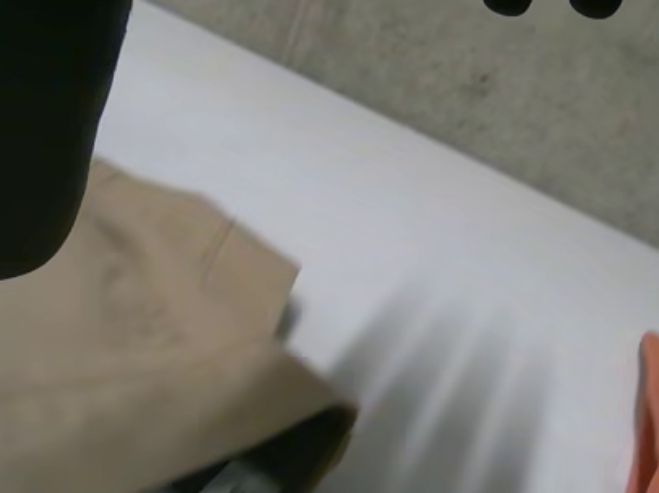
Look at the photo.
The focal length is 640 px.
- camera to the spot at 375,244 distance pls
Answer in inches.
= 15.8
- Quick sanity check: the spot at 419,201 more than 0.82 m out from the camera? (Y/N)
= N
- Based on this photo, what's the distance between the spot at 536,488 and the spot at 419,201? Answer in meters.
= 0.272
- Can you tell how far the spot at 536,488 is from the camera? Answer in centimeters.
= 25.4
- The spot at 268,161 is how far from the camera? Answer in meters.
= 0.462
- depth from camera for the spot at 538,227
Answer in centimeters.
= 52.8
